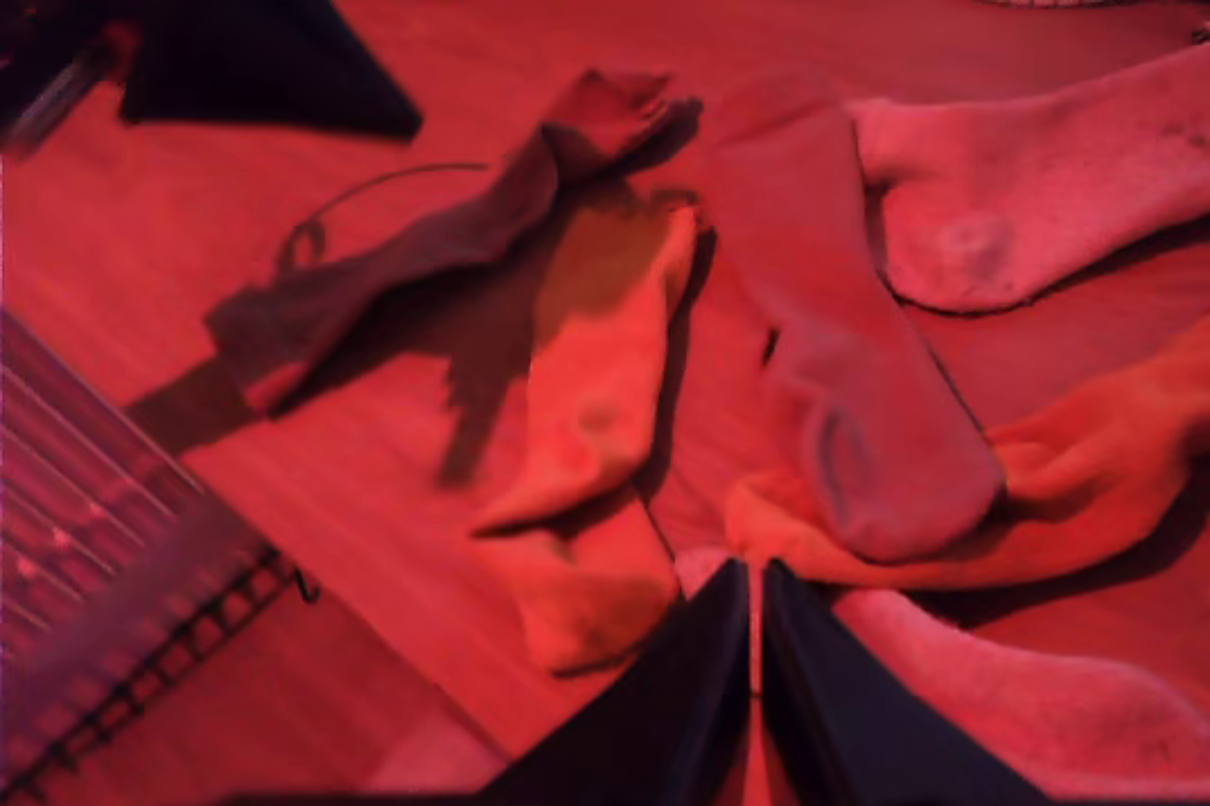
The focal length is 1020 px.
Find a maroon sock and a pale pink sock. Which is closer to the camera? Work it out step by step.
Maroon sock: at (278, 330), depth: about 47.6 cm
Pale pink sock: at (996, 199), depth: about 40.7 cm
Compare the depths: 40.7 < 47.6
Closer: pale pink sock
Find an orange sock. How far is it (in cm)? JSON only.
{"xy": [1095, 466], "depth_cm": 28.9}
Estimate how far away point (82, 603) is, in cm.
123.0
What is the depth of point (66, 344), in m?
0.508
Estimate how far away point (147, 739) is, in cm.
127.6
